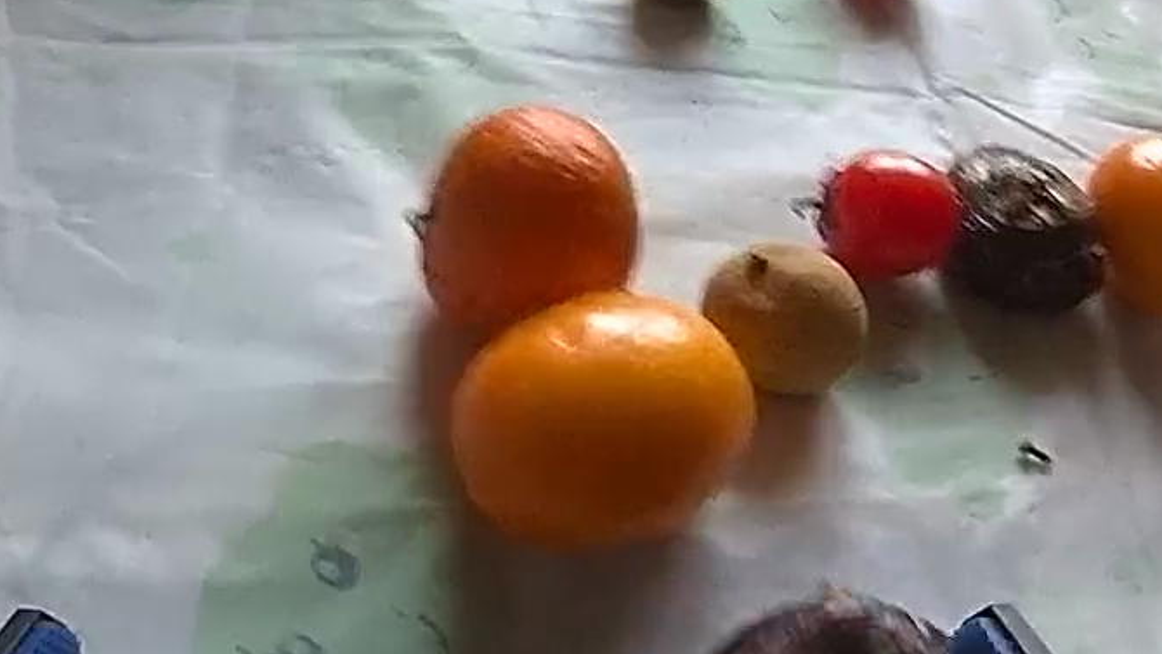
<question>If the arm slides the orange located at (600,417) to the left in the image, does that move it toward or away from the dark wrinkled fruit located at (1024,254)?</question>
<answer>Away from.</answer>
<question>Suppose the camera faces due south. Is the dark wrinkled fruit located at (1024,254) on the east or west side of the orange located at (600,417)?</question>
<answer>West.</answer>
